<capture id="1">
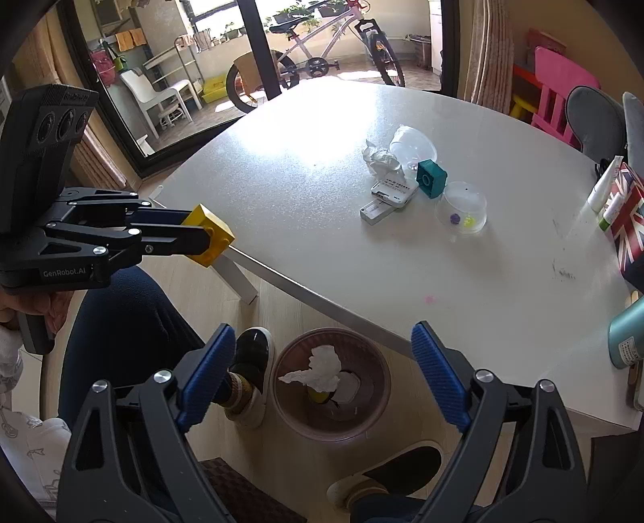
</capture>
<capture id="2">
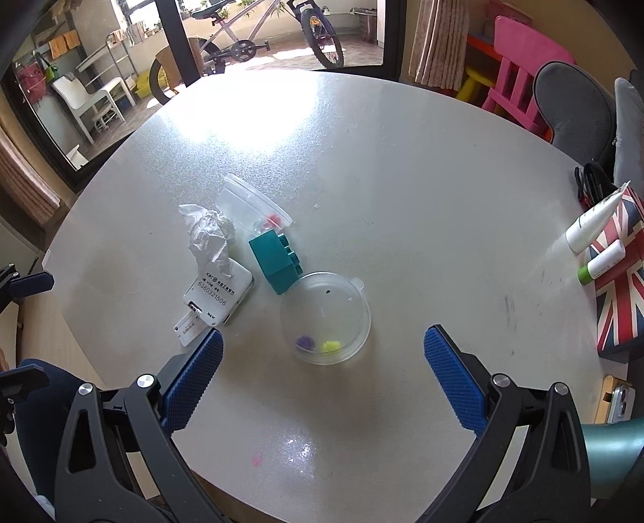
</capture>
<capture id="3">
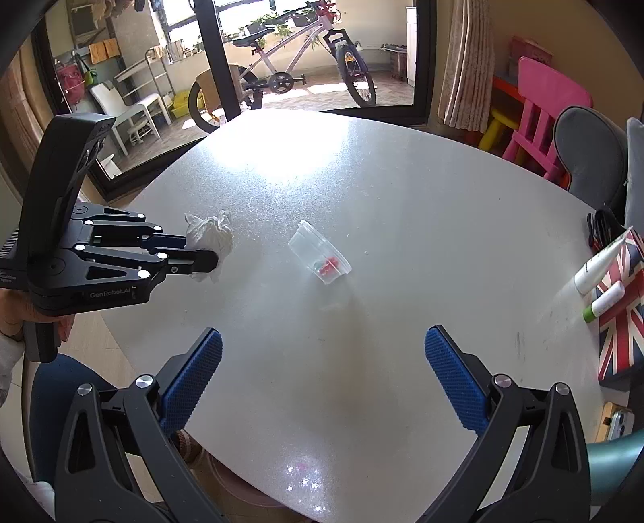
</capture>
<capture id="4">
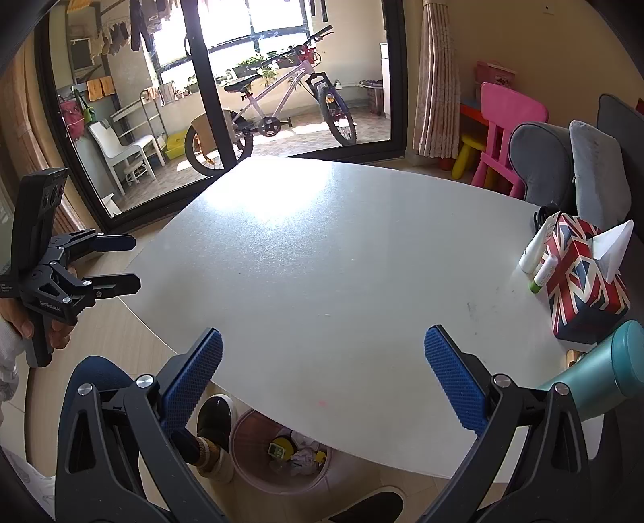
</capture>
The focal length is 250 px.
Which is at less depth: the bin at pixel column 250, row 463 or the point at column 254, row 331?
The point at column 254, row 331.

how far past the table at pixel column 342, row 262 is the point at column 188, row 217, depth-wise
0.151 metres.

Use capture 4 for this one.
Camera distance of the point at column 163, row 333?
0.307 metres.

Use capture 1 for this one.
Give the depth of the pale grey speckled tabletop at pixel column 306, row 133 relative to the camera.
0.384 metres.

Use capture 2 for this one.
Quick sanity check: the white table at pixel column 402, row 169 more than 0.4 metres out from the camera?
No.

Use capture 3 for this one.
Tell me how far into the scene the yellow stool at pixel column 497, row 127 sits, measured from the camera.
0.896 metres.

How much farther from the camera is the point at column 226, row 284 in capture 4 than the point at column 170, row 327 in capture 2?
0.192 metres.

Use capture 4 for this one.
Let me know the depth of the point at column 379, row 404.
0.220 metres.

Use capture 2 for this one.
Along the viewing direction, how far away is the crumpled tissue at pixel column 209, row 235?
0.161 metres.

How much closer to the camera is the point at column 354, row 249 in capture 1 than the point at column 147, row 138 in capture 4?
1.683 metres.

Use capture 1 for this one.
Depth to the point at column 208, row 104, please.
2.156 metres.

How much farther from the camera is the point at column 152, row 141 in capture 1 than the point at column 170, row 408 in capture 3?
1.816 metres.

